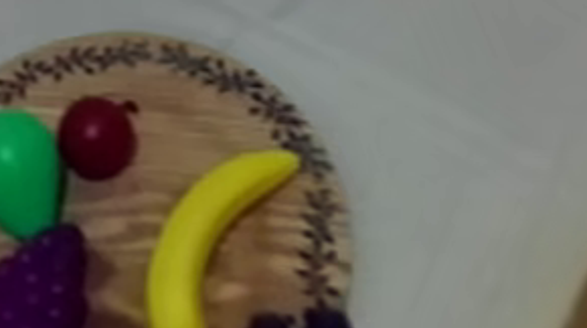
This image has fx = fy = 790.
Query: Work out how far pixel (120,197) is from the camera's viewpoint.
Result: ~0.481 m.
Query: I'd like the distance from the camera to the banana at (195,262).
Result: ~0.430 m.
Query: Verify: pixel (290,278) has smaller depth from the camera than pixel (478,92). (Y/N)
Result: Y.
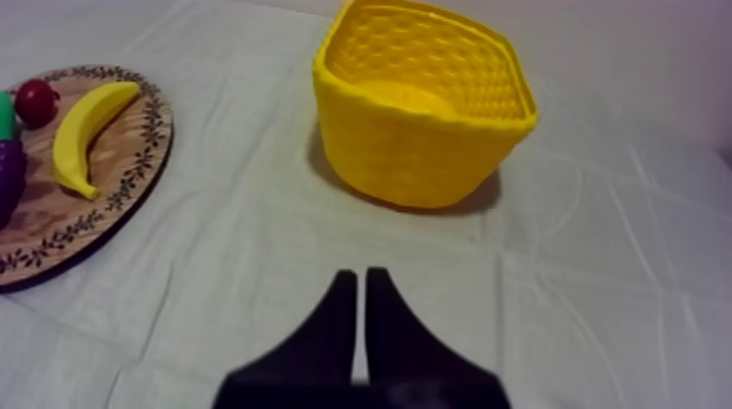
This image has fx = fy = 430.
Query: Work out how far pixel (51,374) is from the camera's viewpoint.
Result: ~0.200 m.
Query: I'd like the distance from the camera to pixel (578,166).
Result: ~0.466 m.
